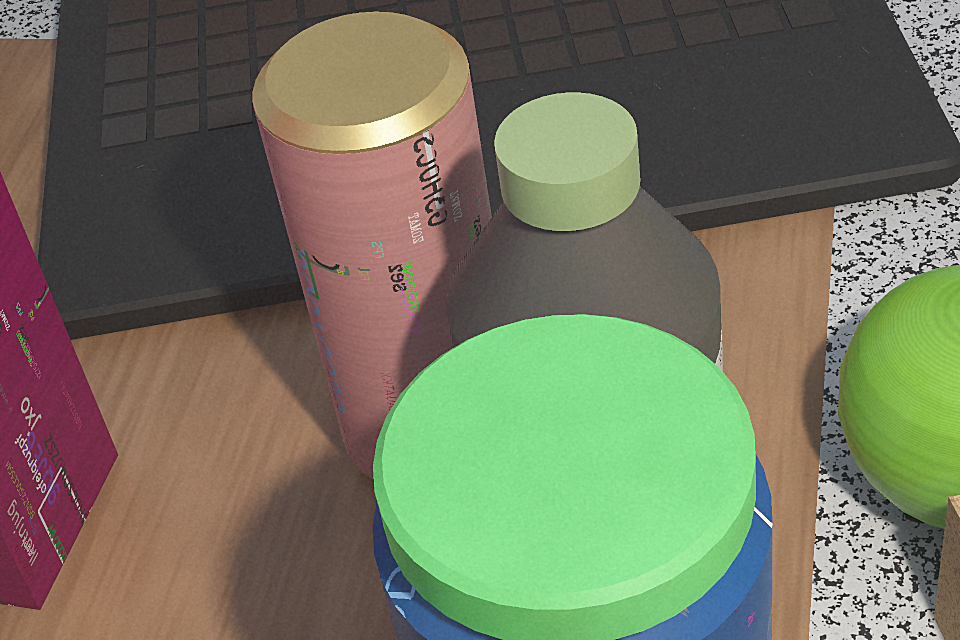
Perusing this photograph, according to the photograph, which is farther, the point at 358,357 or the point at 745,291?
the point at 745,291

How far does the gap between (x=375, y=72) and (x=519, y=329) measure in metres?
0.10

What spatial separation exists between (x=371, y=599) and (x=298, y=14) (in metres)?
0.27

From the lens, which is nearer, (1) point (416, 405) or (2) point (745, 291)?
(1) point (416, 405)

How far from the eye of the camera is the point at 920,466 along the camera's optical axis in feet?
1.38

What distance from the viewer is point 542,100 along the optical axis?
1.200 ft

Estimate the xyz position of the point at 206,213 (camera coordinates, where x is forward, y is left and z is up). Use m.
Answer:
(0.567, 0.091, 0.036)

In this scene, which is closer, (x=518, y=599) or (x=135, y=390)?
(x=518, y=599)

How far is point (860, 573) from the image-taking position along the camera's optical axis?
1.478ft

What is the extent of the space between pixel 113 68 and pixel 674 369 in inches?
14.54

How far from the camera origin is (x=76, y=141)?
0.60 m

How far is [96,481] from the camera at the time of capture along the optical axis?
1.635 ft

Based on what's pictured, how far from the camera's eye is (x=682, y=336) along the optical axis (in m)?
0.37

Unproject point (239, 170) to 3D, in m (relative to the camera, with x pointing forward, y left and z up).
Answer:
(0.581, 0.082, 0.051)

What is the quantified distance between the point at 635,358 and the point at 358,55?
128mm

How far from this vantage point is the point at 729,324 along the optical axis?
51.9 centimetres

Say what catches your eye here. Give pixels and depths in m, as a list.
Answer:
- can (374, 198): 0.404 m

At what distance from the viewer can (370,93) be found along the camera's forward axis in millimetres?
401
